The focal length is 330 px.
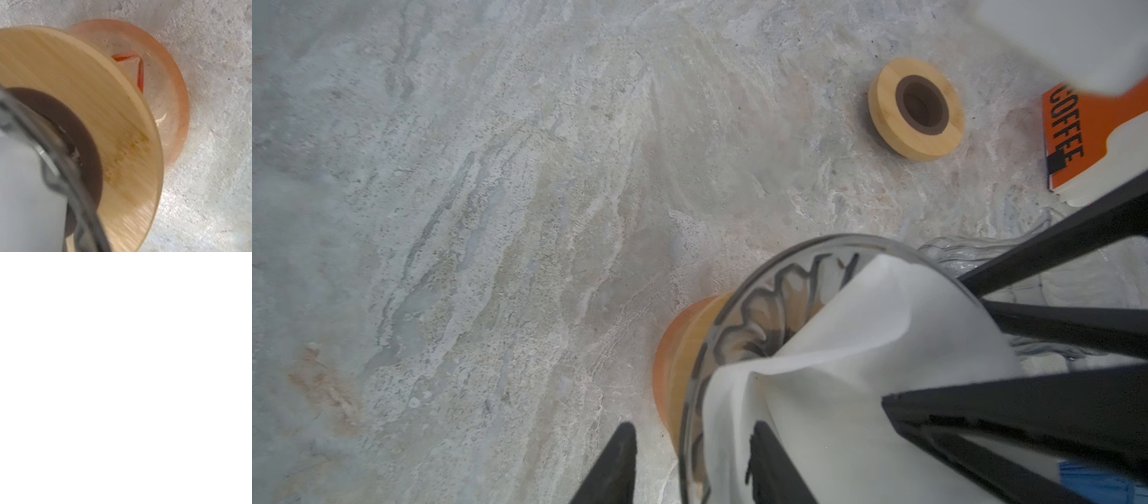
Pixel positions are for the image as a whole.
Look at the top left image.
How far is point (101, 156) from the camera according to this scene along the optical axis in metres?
0.121

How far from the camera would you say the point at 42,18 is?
21.7cm

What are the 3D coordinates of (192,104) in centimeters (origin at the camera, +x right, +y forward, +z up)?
(4.1, 20.8, 1.3)

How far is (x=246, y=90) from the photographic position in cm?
19.6

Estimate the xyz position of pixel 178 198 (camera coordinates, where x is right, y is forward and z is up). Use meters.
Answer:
(0.036, 0.229, -0.045)

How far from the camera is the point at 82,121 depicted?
0.118m

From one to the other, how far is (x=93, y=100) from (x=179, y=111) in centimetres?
9.0

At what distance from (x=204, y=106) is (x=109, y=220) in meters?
0.106

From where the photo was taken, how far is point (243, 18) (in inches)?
7.29

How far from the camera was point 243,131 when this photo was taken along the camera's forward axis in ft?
0.670

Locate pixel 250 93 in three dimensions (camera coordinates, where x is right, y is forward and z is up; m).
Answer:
(0.075, 0.196, 0.019)

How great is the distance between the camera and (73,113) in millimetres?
118

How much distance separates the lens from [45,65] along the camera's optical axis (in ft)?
0.379

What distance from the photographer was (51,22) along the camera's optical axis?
0.216 meters
